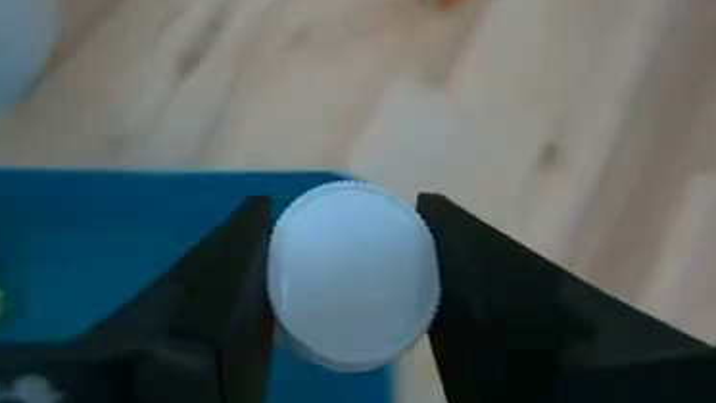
Question: Find: distance between gripper tips and the white cap @ (354, 283). (Unit: cm) No need to be exact.
Answer: 2 centimetres.

